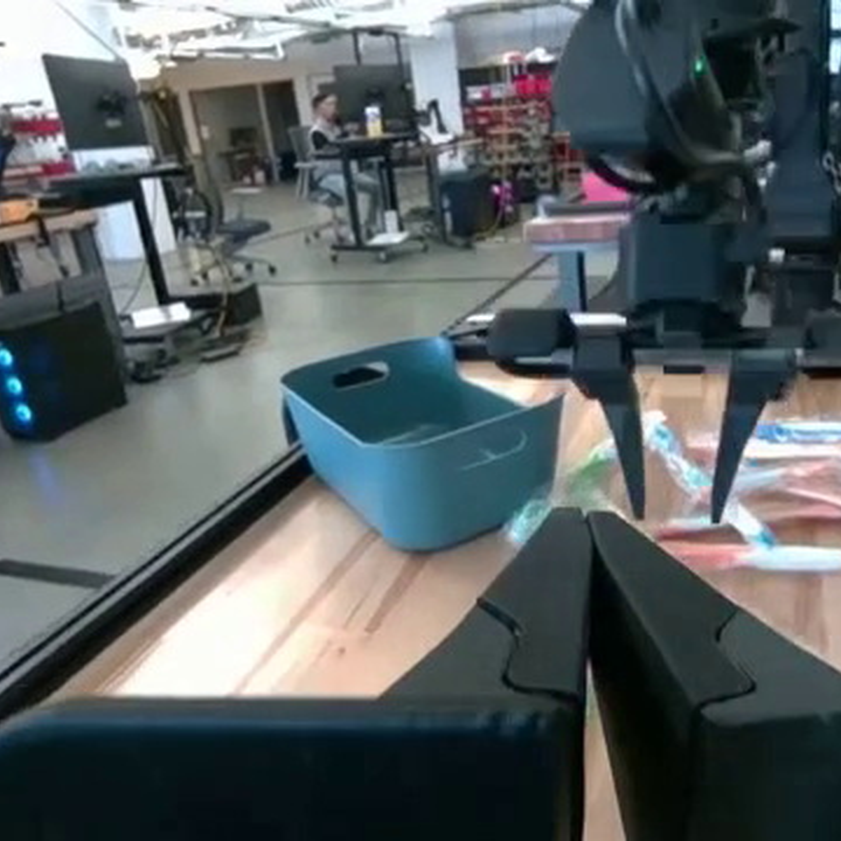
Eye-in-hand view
Input: from the fingertips, is the teal bin located at x=428, y=447 under 10 inches away
Output: no
